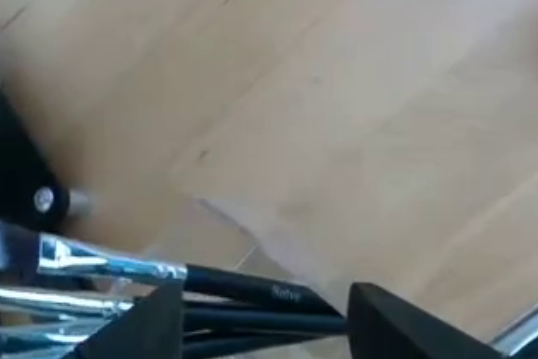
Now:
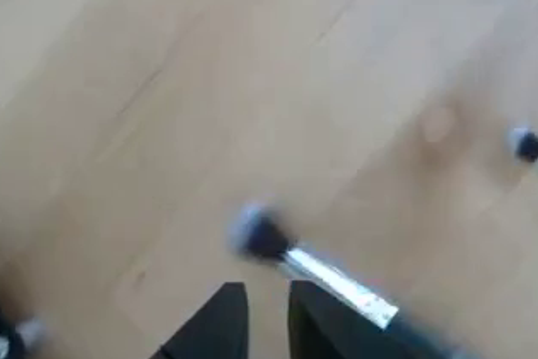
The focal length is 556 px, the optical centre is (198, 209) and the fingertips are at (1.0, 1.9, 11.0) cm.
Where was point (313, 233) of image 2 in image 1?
[403, 122]
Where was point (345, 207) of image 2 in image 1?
[446, 94]
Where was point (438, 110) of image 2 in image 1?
out of view
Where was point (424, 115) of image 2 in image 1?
out of view
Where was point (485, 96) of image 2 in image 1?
out of view
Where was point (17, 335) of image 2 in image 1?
[65, 192]
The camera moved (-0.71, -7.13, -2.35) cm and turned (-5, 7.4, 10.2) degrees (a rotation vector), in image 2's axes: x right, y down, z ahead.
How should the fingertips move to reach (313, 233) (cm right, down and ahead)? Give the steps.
Same point in image 1: (403, 122)
Lens distortion: small
Without the rotation = (403, 122) rotated by (5, -7.4, -10.2) degrees = (306, 47)
Shift in y = 47 − 233 = -186 px
Pixels from centre = 47 − 209 = -162 px
Depth = (focal length × move down − pixels from centre × move ahead) / shift = (556 × (-7.13) − (-162) × (-2.35)) / (-186) = (-3964.28 − 380.7) / (-186) = -4344.98 / (-186) = 23.4 cm
Right of the camera = (x − centre x) × depth / focal length = (313 − 198) × 23.4 / 556 = 4.8 cm
Down from the camera = (y − centre y) × depth / focal length = (233 − 209) × 23.4 / 556 = 1.0 cm
From the fingertips = (right, down, depth) − fingertips = (4.8, 1.0, 23.4) − (1.0, 1.9, 11.0) = (3.8, -0.9, 12.4) cm
Is that point where the fingertips would close? no
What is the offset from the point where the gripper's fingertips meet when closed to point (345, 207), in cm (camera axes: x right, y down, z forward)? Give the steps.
Same point in image 1: (446, 94)
Lens distortion: small
Without the rotation = (446, 94) rotated by (5, -7.4, -10.2) degrees = (342, 14)
Shift in y = 14 − 207 = -193 px
Pixels from centre = 14 − 209 = -195 px
Depth = (focal length × move down − pixels from centre × move ahead) / shift = (556 × (-7.13) − (-195) × (-2.35)) / (-193) = (-3964.28 − 458.25) / (-193) = -4422.53 / (-193) = 22.9 cm
Right of the camera = (x − centre x) × depth / focal length = (345 − 198) × 22.9 / 556 = 6.1 cm
Down from the camera = (y − centre y) × depth / focal length = (207 − 209) × 22.9 / 556 = -0.1 cm
From the fingertips = (right, down, depth) − fingertips = (6.1, -0.1, 22.9) − (1.0, 1.9, 11.0) = (5.1, -2.0, 11.9) cm
Is that point where the fingertips would close? no
